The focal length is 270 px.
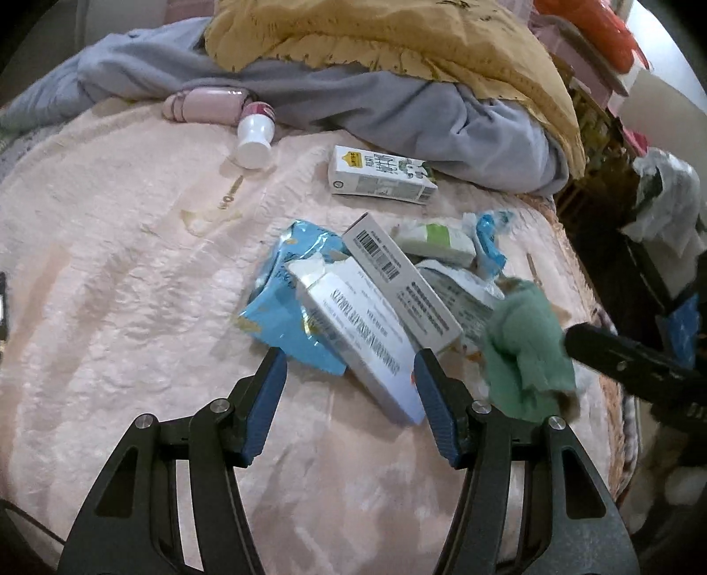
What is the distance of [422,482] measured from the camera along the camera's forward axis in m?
0.137

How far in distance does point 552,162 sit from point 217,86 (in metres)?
0.539

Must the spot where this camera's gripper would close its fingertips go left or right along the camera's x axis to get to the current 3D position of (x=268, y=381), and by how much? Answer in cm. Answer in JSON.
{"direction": "left", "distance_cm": 3.1}

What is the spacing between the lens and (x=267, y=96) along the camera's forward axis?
308 mm

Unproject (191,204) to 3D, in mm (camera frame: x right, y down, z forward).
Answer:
(-155, -84, 226)

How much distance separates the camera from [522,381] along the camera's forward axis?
0.133 metres

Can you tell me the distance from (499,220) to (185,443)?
0.322 meters

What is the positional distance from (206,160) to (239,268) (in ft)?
0.553

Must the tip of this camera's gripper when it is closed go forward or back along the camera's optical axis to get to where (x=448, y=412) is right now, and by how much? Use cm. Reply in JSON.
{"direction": "back", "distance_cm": 5.3}

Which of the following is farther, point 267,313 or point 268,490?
point 267,313

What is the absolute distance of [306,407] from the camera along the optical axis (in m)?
0.157

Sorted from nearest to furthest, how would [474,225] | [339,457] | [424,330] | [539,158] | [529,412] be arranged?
[529,412] → [339,457] → [424,330] → [474,225] → [539,158]

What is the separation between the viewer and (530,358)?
0.132m

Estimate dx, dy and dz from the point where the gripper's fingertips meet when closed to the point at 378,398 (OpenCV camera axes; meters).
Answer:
(0.018, 0.031, 0.025)

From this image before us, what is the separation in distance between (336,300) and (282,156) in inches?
8.75

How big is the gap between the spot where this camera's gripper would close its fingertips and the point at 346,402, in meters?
0.051

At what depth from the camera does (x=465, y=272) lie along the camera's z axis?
23.2cm

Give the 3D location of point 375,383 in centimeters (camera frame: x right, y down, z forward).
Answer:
(1.5, 5.4, 15.0)

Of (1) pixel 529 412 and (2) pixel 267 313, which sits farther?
(2) pixel 267 313

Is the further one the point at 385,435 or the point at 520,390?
the point at 385,435

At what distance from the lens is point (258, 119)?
270mm

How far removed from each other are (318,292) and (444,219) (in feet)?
0.725

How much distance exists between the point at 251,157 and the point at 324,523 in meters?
0.332

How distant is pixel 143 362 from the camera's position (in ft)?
0.458

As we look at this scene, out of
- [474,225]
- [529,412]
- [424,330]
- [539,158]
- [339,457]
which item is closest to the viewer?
[529,412]

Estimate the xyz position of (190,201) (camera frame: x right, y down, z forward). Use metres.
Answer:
(-0.157, -0.087, 0.227)

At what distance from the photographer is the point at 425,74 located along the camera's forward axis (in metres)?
0.270
